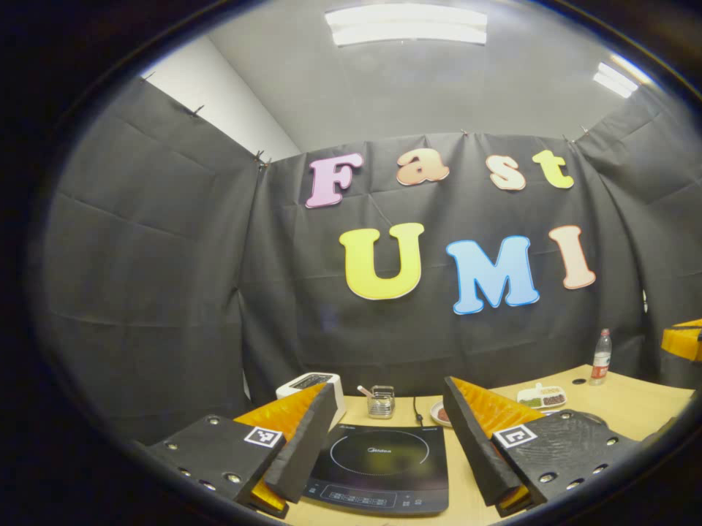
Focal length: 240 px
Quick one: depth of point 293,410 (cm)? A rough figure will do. 10 cm from the camera.
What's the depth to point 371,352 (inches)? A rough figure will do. Point 371,352 sits about 34 in away.
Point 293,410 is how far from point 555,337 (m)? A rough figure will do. Around 1.03 m, point to point.
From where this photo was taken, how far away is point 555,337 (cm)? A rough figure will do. Roughly 63 cm.
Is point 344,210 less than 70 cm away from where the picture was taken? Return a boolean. False
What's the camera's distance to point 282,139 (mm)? Point 282,139 sits about 2254 mm away.
